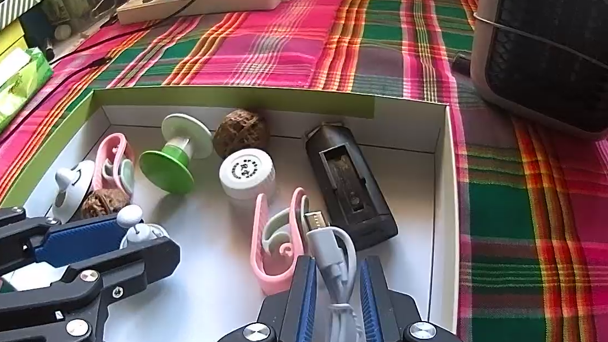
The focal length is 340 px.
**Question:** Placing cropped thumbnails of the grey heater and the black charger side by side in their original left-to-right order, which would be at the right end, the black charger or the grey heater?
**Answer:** the grey heater

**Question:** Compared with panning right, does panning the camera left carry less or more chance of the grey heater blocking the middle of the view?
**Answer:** less

